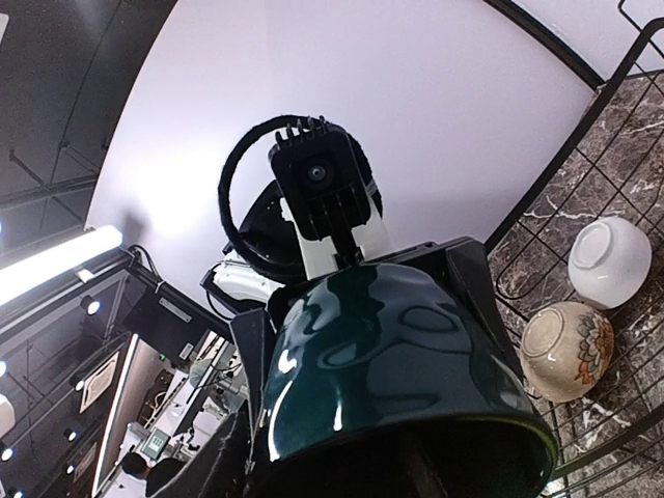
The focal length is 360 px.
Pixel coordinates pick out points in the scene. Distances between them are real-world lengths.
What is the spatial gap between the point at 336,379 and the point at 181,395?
14.132 ft

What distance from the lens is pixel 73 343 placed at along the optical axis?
3.513 m

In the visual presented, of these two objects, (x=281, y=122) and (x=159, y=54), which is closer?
(x=281, y=122)

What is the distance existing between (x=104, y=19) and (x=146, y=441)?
3709 mm

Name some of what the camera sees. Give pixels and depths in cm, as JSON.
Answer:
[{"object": "mug", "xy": [394, 363], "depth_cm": 7.2}]

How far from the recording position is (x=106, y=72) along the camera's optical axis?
2.303 meters

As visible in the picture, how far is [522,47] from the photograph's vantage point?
617mm

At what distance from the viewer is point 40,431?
303.8 cm

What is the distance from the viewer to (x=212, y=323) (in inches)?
35.42

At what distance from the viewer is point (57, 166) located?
2.364 metres

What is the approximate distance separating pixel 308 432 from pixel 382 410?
0.051 ft

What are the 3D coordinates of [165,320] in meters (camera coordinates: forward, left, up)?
(0.934, 0.447, -0.200)

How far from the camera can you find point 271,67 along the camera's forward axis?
0.703 metres

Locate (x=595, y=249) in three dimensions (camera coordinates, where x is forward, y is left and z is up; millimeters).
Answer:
(306, -293, 0)

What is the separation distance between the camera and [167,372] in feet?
14.083

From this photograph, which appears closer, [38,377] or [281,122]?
[281,122]

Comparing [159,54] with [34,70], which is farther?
[34,70]

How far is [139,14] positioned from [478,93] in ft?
9.479
